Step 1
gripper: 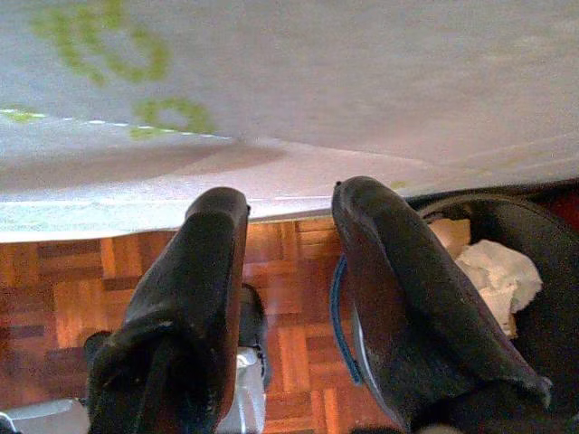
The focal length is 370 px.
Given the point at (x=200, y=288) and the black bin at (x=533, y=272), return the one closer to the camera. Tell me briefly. Going with the point at (x=200, y=288).
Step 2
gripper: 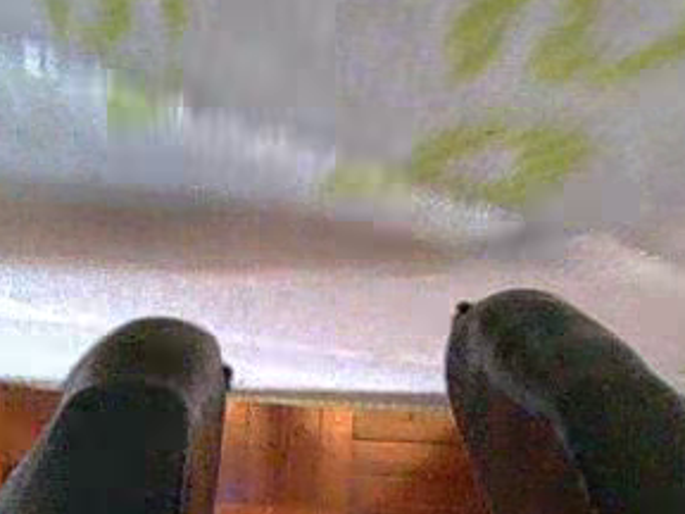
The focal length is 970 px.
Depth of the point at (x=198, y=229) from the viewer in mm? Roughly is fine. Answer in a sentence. Its depth is about 124 mm.
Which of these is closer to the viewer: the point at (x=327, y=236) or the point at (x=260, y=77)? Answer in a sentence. That's the point at (x=260, y=77).
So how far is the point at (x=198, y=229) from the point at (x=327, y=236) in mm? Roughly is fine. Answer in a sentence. That's roughly 16 mm.
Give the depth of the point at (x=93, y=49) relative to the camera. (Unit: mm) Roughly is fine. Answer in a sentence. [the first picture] That's 64 mm.
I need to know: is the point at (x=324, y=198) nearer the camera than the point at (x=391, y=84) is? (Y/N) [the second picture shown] N.
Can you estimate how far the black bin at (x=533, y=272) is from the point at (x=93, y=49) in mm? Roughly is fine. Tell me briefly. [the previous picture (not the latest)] About 564 mm, straight-line.
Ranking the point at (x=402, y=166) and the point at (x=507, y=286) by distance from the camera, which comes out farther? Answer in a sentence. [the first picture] That would be the point at (x=507, y=286).
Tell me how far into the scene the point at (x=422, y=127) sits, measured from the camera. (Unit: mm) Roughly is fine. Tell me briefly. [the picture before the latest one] 121 mm from the camera.
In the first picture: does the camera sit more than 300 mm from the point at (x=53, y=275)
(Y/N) Y.
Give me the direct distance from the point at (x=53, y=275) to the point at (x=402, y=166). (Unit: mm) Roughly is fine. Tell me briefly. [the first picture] Roughly 720 mm in a straight line.
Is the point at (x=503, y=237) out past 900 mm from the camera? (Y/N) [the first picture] N.
